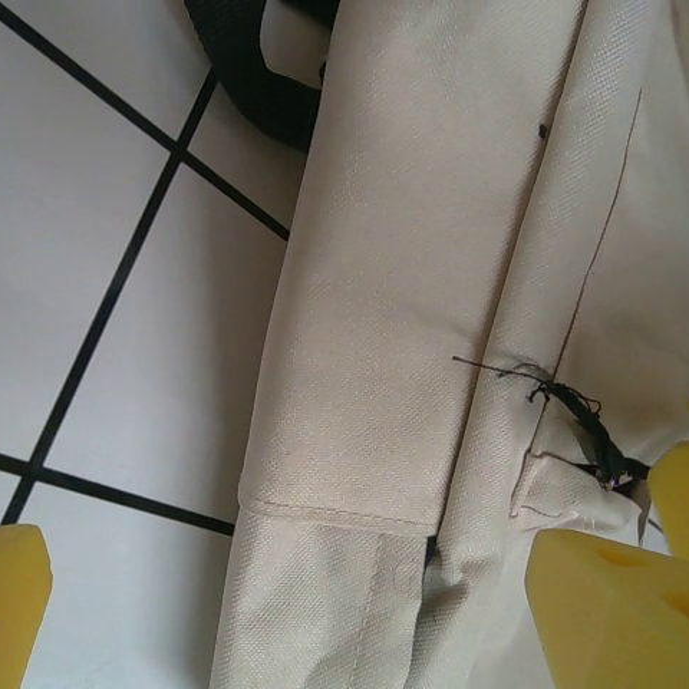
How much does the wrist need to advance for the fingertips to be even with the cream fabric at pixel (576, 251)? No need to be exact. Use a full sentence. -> Measured along the approach axis, the fingertips are short of the cream fabric at pixel (576, 251) by 4 in.
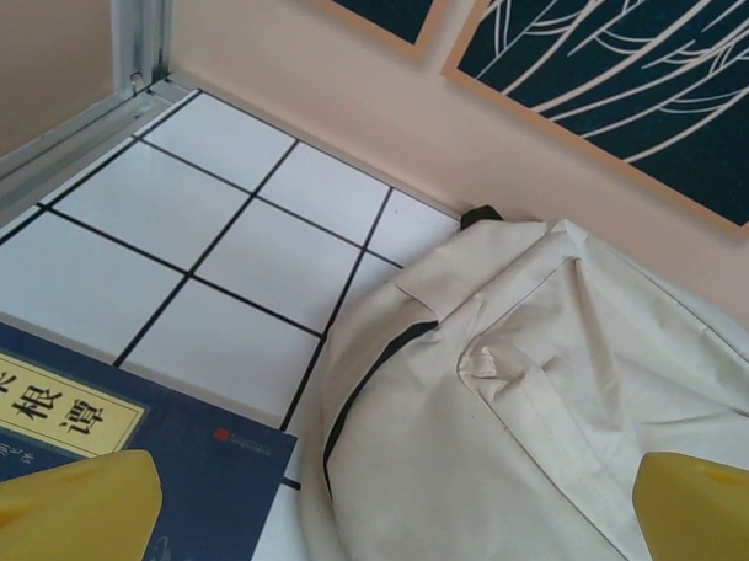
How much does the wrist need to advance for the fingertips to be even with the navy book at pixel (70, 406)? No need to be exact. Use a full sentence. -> Measured along the approach axis, the fingertips are short of the navy book at pixel (70, 406) by 5 in.
